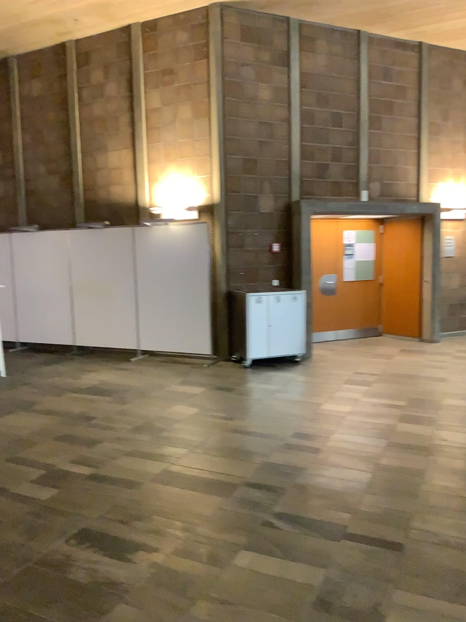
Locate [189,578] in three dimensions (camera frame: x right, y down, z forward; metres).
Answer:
(-0.21, 1.25, 2.41)

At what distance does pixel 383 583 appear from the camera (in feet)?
7.70

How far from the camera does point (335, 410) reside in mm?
4883

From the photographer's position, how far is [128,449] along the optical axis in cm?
403

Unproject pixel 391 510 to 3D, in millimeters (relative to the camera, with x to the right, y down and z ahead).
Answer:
(906, 1161, 3000)

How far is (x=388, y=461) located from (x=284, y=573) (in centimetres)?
152

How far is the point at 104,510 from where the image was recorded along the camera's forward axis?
3078mm

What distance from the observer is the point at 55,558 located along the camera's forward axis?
2.60m

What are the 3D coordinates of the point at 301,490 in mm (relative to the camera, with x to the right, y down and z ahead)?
(423, 1145, 3275)

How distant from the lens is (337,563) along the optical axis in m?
2.50

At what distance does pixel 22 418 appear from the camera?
16.1 ft

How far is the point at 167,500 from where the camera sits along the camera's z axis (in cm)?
318

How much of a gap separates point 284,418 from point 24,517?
240 cm

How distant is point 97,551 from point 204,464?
1182 millimetres

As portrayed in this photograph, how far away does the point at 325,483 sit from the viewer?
3.37 metres
